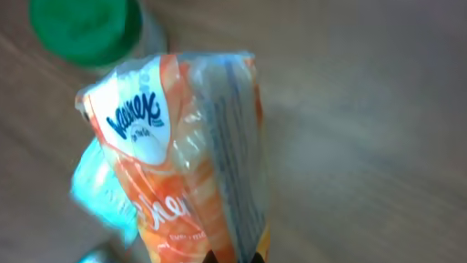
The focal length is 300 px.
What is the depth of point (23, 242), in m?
0.279
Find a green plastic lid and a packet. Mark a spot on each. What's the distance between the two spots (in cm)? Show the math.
Green plastic lid: pixel (86, 26), depth ≈ 18.7 cm
Packet: pixel (171, 109), depth ≈ 7.2 cm
Difference in the image plane ≈ 10.9 cm
Depth difference = 18.7 - 7.2 = 11.5 cm
Total distance = √(difference in the image plane² + depth difference²) = √(10.9² + 11.5²) = 15.8 cm
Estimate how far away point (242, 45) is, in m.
0.266
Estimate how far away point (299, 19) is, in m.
0.263
